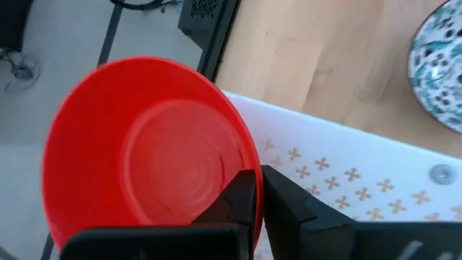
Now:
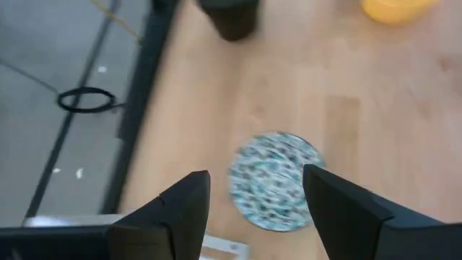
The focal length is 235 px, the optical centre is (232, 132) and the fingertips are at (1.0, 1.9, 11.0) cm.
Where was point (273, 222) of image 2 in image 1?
out of view
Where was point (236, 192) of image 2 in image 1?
[418, 77]
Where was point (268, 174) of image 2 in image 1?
out of view
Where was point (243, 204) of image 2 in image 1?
[439, 98]
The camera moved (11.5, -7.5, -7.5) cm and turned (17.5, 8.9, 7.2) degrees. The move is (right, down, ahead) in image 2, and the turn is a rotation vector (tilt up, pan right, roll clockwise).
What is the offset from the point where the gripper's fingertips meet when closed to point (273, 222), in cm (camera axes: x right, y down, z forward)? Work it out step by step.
Match in image 1: out of view, so can't triangulate
Depth ≈ 28.2 cm
Right of the camera = (x − centre x) × depth / focal length = (273 − 232) × 28.2 / 235 = 4.9 cm
Down from the camera = (y − centre y) × depth / focal length = (222 − 132) × 28.2 / 235 = 10.8 cm
Offset = (right, down, depth) − fingertips = (4.9, 10.8, 28.2) − (1.0, 1.9, 11.0) = (3.9, 8.9, 17.2) cm
If I closed now, would that point be between the fingertips? no
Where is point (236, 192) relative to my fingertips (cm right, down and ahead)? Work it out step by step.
Match in image 1: (418, 77)
Lens distortion: small
With the camera's turn undone = (418, 77) rotated by (-17.5, -8.9, -7.2) degrees = (357, 134)
Parallax in x = 357 − 236 = 121 px
Pixels from centre = 357 − 232 = 125 px
Depth = (focal length × move right − pixels from centre × move ahead) / parallax = (235 × 11.5 − 125 × (-7.5)) / 121 = (2702.5 − (-937.5)) / 121 = 3640 / 121 = 30.1 cm
Right of the camera = (x − centre x) × depth / focal length = (236 − 232) × 30.1 / 235 = 0.5 cm
Down from the camera = (y − centre y) × depth / focal length = (192 − 132) × 30.1 / 235 = 7.7 cm
Offset = (right, down, depth) − fingertips = (0.5, 7.7, 30.1) − (1.0, 1.9, 11.0) = (-0.5, 5.8, 19.1) cm
If I closed now, would that point be between the fingertips? no
